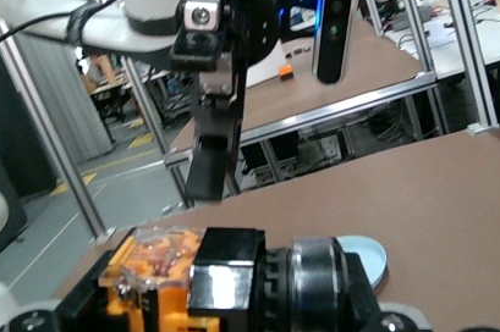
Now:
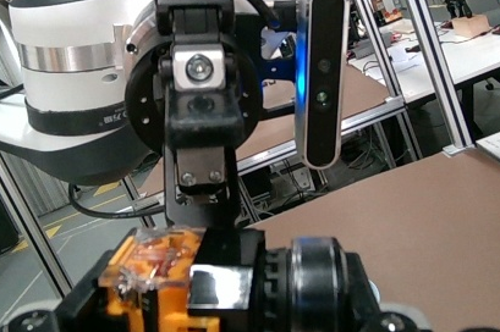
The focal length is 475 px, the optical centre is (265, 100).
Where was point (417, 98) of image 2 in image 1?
[449, 74]
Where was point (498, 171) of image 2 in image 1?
out of view
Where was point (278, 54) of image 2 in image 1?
moved
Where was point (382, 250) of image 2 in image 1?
[395, 218]
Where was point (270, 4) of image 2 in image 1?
moved
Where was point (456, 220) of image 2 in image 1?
[471, 195]
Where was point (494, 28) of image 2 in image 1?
out of view
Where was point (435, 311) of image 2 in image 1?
[438, 277]
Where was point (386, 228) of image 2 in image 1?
[402, 198]
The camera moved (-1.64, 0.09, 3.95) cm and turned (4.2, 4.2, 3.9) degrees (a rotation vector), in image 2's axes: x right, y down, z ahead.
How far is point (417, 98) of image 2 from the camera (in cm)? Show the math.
In image 1: (449, 74)
Lens distortion: small
Without the rotation = (449, 74) rotated by (-4.2, -4.2, -3.9) degrees = (409, 98)
Disparity in x = 409 - 417 = -8 px, too small to triangulate
Depth by eye ≈ 188.9 cm
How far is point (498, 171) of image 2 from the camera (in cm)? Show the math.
In image 1: out of view, so can't triangulate
Depth by eye ≈ 106.8 cm
